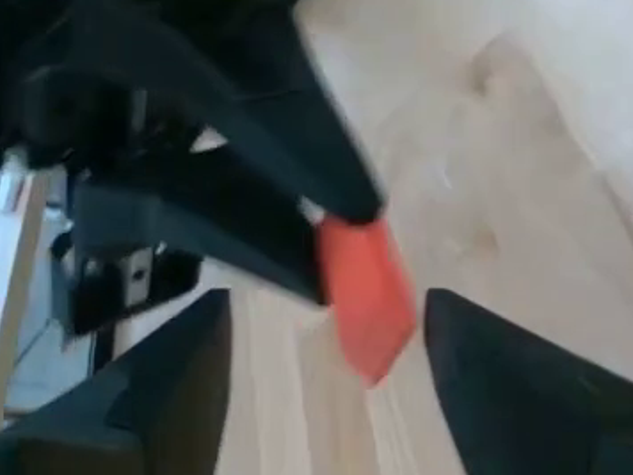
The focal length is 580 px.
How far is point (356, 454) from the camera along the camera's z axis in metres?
0.279

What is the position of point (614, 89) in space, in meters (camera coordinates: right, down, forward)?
(0.115, -0.057, 0.228)

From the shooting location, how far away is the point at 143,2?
127mm

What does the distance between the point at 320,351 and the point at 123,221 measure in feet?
0.629

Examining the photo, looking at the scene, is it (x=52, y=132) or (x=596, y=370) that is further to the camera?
(x=52, y=132)

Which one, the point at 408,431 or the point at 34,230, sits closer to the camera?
the point at 408,431

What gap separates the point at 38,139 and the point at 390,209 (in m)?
0.198

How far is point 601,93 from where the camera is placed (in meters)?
0.231

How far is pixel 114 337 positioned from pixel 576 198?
1.584 feet

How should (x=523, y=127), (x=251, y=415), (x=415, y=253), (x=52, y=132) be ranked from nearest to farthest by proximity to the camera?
(x=52, y=132), (x=523, y=127), (x=415, y=253), (x=251, y=415)

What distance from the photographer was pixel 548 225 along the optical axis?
233 mm

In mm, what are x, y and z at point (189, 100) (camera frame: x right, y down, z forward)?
(-29, -31, 127)

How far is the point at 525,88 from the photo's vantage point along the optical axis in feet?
0.860

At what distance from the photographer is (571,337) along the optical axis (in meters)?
0.213

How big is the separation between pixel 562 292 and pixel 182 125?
151 millimetres

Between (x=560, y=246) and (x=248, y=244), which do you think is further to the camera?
(x=560, y=246)

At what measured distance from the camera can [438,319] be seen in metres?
0.101

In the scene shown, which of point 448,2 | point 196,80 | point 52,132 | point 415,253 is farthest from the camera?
point 448,2

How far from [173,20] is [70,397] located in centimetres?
9.6

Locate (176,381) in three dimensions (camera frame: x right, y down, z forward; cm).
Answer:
(-1.7, 1.8, 7.0)

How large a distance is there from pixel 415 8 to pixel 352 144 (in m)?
0.254

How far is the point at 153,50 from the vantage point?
125 mm

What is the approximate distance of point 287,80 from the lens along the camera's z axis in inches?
5.25
